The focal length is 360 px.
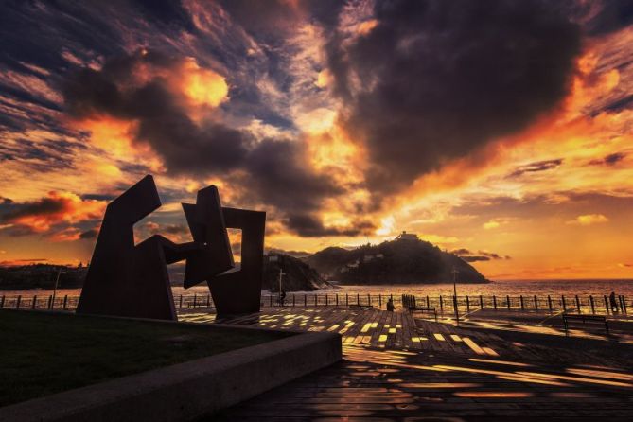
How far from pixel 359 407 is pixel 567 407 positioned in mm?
2617

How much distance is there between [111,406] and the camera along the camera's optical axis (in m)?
3.47

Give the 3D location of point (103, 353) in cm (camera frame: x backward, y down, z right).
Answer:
(-652, 255, -382)

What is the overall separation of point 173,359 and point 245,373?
1.65 m

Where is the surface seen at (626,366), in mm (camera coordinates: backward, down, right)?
(-10352, 4433, 8839)

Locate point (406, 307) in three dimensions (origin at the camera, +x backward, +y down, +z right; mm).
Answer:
(-37656, 10048, 9313)

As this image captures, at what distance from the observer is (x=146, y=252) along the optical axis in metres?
16.0

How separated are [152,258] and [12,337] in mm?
7880

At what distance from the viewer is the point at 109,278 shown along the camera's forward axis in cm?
1636

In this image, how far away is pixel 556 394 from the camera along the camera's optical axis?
5.11 m

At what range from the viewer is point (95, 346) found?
23.6ft

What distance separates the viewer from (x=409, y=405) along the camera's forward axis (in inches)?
181

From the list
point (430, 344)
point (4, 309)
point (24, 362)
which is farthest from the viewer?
point (4, 309)

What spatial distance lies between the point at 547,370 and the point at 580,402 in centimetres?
247

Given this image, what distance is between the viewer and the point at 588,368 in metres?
7.58

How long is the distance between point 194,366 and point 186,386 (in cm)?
61

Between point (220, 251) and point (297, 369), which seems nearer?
point (297, 369)

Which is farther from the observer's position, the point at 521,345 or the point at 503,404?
the point at 521,345

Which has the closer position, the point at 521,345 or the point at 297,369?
the point at 297,369

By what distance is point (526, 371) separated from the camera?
677 centimetres

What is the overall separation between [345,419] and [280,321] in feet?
45.3

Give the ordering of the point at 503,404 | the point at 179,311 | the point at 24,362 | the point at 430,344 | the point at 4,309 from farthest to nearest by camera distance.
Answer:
the point at 179,311 > the point at 4,309 > the point at 430,344 > the point at 24,362 > the point at 503,404

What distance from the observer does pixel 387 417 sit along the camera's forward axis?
13.6 ft
